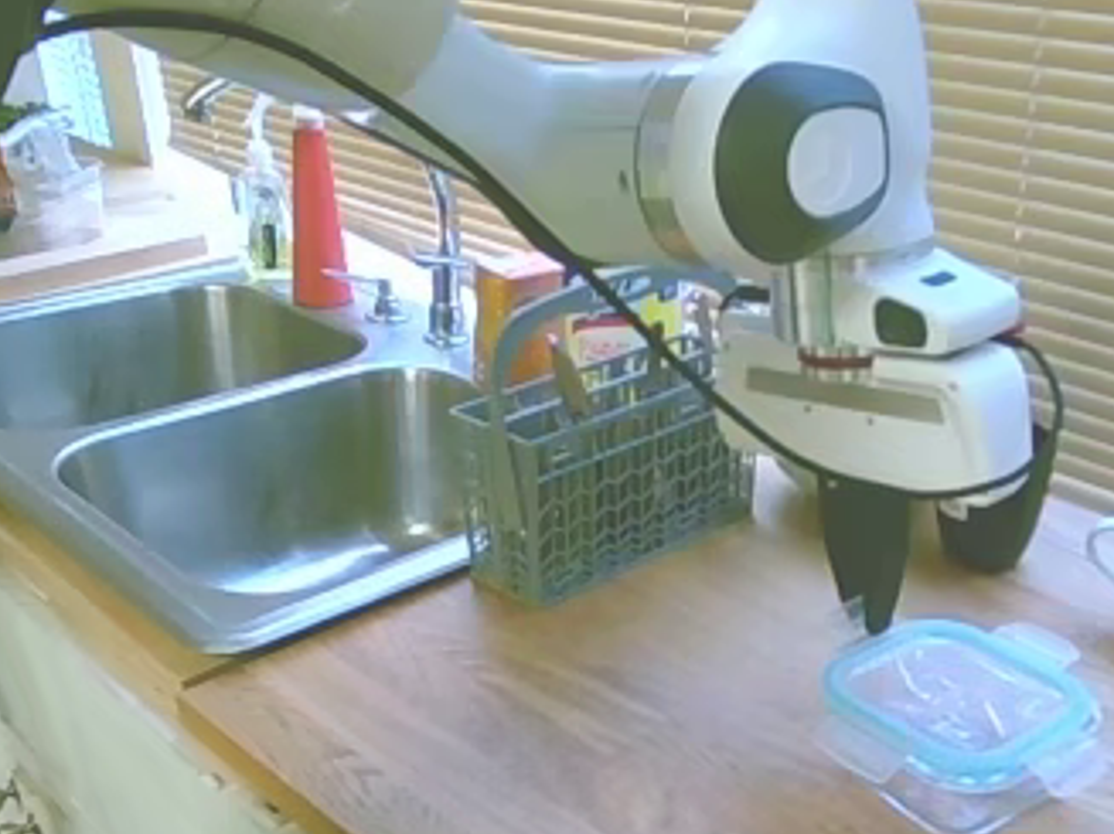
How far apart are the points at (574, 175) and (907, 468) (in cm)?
22.3
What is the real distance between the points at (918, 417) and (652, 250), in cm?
16.0
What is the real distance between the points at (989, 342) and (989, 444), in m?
0.052
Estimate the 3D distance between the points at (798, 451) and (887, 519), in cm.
6.5
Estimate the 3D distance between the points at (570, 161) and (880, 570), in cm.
28.0
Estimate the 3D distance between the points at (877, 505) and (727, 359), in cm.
12.5
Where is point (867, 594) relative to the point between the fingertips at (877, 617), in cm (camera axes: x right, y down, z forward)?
-0.8, -1.4, -1.8
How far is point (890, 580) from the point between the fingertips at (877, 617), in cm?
3.0
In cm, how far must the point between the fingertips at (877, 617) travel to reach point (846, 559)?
4.2
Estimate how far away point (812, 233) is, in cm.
57.9
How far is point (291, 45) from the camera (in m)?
0.402
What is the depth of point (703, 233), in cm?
57.9
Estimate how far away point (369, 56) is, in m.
0.417
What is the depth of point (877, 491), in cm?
72.1
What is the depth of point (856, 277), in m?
0.647
